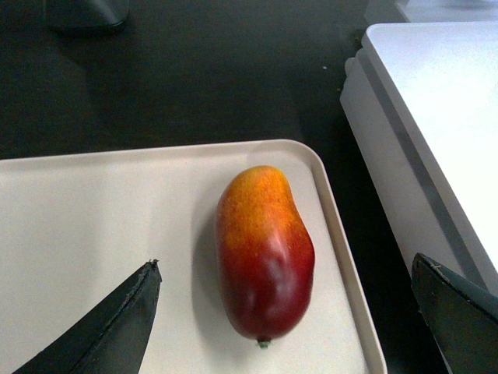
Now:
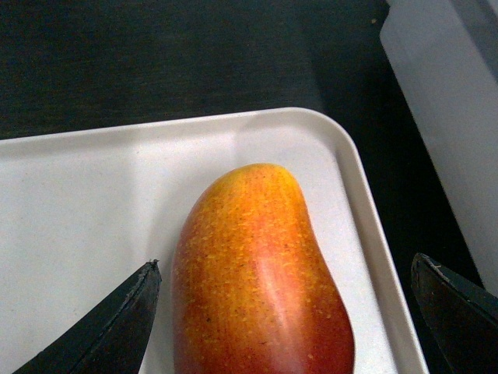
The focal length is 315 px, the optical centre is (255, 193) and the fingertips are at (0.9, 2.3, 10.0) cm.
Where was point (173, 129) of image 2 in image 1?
[209, 150]
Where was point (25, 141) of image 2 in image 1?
[113, 153]
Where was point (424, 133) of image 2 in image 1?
[363, 155]
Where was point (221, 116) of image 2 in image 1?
[239, 143]
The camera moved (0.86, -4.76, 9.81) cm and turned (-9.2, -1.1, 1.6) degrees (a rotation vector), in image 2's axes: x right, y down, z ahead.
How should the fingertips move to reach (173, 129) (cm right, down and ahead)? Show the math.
In image 1: (209, 150)
Lens distortion: small
Without the rotation = (209, 150) rotated by (9.2, 1.1, -1.6) degrees = (212, 98)
Parallax in x = 212 − 173 = 39 px
Pixels from centre = 212 − 255 = -43 px
Depth = (focal length × move right − pixels from centre × move ahead) / parallax = (315 × 0.86 − (-43) × 9.81) / 39 = (270.9 − (-421.83)) / 39 = 692.73 / 39 = 17.8 cm
Right of the camera = (x − centre x) × depth / focal length = (173 − 255) × 17.8 / 315 = -4.6 cm
Down from the camera = (y − centre y) × depth / focal length = (129 − 193) × 17.8 / 315 = -3.6 cm
Offset = (right, down, depth) − fingertips = (-4.6, -3.6, 17.8) − (0.9, 2.3, 10.0) = (-5.5, -5.9, 7.8) cm
Between the fingers? no
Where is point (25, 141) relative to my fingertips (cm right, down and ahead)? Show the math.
In image 1: (113, 153)
Lens distortion: small
Without the rotation = (113, 153) rotated by (9.2, 1.1, -1.6) degrees = (114, 105)
Parallax in x = 114 − 25 = 89 px
Pixels from centre = 114 − 255 = -141 px
Depth = (focal length × move right − pixels from centre × move ahead) / parallax = (315 × 0.86 − (-141) × 9.81) / 89 = (270.9 − (-1383.21)) / 89 = 1654.11 / 89 = 18.6 cm
Right of the camera = (x − centre x) × depth / focal length = (25 − 255) × 18.6 / 315 = -13.6 cm
Down from the camera = (y − centre y) × depth / focal length = (141 − 193) × 18.6 / 315 = -3.1 cm
Offset = (right, down, depth) − fingertips = (-13.6, -3.1, 18.6) − (0.9, 2.3, 10.0) = (-14.5, -5.4, 8.6) cm
Between the fingers? no
